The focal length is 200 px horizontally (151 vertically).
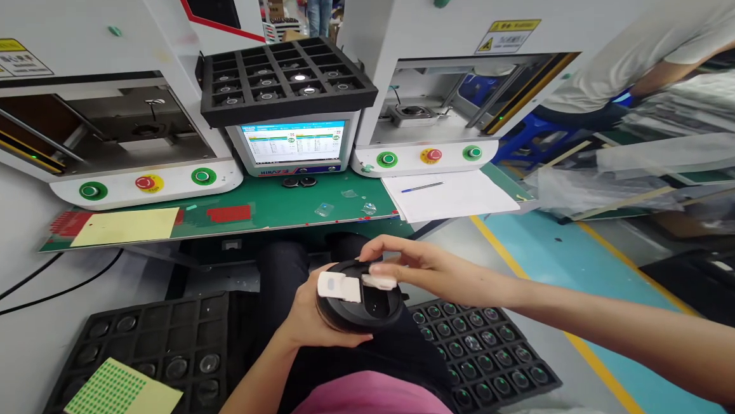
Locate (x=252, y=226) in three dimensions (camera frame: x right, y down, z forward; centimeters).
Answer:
(-27.3, 6.3, 43.4)

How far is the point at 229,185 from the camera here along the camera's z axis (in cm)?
45.5

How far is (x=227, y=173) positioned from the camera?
17.43 inches

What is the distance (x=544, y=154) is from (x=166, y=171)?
87.89 inches

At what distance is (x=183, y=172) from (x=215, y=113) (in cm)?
25.5

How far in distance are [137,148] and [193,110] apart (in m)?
0.254

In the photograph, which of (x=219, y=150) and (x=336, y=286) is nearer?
(x=336, y=286)

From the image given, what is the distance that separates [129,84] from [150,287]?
0.906 m

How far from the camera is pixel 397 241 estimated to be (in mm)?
214

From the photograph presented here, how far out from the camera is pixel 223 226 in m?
0.415

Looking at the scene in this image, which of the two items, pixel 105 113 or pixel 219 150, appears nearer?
pixel 219 150

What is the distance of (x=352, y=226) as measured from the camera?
3.253ft

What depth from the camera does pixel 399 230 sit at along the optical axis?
1088mm

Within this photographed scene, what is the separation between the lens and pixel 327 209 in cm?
50.4

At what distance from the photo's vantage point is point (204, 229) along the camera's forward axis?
0.400m

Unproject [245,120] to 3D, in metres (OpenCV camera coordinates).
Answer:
(-0.216, -0.209, 0.322)

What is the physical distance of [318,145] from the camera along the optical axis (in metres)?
0.471

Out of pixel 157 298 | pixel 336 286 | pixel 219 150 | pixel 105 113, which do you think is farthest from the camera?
pixel 157 298

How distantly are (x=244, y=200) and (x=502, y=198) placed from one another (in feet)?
2.245

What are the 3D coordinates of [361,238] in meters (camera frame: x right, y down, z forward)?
(-0.033, 0.206, 1.022)

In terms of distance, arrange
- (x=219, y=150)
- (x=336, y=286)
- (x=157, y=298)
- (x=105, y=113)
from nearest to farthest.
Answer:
(x=336, y=286), (x=219, y=150), (x=105, y=113), (x=157, y=298)

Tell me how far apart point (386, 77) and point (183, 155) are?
0.522 m

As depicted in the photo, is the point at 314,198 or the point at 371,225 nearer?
the point at 314,198
